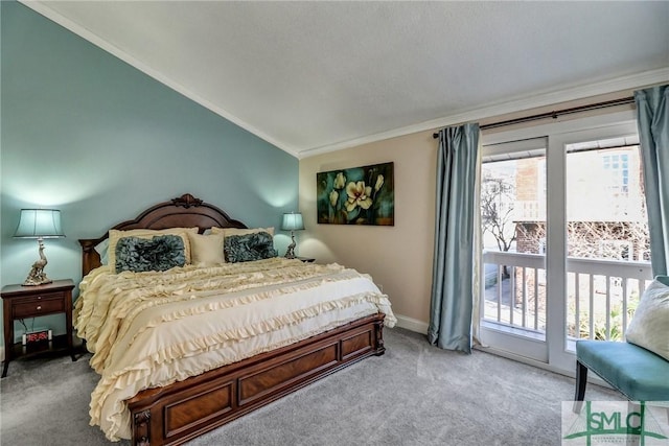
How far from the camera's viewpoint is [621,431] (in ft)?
6.33

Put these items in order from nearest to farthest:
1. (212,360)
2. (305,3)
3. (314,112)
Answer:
(212,360)
(305,3)
(314,112)

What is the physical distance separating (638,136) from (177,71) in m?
4.52

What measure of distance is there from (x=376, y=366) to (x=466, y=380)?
2.42ft

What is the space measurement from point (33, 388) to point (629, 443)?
3946 mm

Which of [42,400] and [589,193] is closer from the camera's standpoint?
[42,400]

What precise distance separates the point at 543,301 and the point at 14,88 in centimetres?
550

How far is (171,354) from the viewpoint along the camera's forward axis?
1799 millimetres

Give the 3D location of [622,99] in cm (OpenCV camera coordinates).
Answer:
(217, -93, 239)

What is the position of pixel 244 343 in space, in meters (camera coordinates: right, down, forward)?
(-0.60, 0.80, 2.12)

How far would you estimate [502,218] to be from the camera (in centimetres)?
323

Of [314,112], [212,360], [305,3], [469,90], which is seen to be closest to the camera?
[212,360]

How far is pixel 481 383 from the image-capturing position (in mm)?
2518

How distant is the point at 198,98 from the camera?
4.20m

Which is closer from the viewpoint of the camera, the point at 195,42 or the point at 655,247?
the point at 655,247

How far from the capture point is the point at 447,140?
3307 millimetres

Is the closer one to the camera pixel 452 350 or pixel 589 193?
pixel 589 193

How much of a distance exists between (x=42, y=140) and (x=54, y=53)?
0.91 m

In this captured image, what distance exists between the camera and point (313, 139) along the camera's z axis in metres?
4.70

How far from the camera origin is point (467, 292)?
10.3 ft

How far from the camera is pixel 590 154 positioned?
2.68 m

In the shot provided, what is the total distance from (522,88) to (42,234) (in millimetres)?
4442

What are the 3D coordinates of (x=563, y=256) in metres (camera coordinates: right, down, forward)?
(1.95, 0.28, 2.69)
